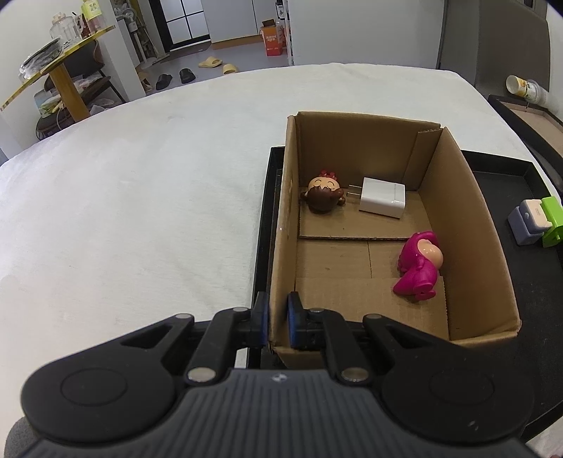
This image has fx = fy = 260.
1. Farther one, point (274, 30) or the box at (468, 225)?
point (274, 30)
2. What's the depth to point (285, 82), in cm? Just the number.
48.7
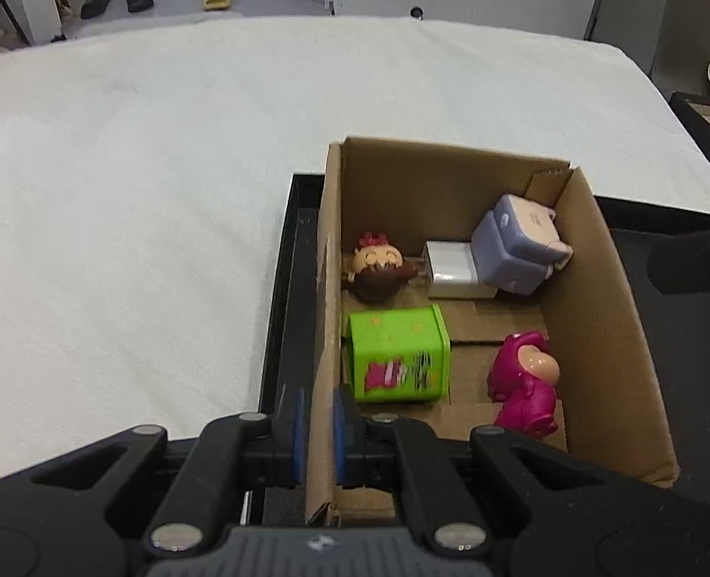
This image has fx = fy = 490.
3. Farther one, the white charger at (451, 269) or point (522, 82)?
point (522, 82)
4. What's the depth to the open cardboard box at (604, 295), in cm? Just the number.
23.9
